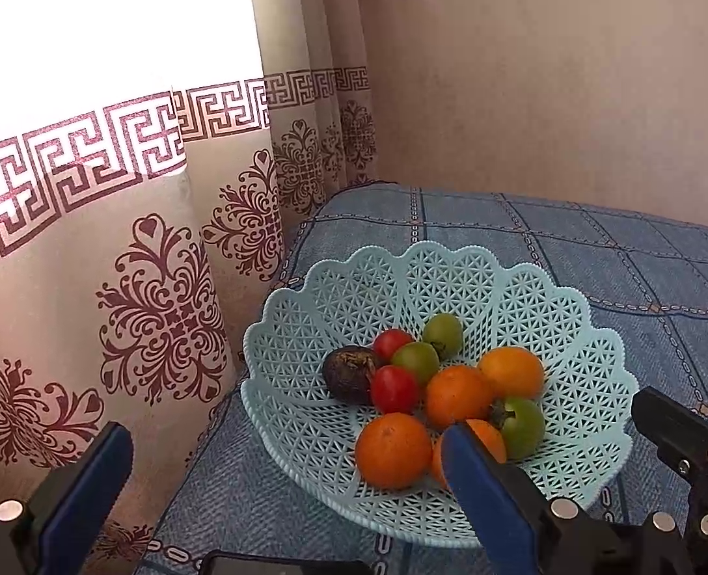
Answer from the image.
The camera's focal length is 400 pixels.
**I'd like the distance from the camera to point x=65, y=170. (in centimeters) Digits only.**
15.9

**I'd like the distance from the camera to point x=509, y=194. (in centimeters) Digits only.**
57.4

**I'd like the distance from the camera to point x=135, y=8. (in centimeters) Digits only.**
16.6

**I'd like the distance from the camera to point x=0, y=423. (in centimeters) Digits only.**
16.7

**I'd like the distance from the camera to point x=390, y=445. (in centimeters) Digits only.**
17.1

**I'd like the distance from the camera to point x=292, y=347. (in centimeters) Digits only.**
23.4

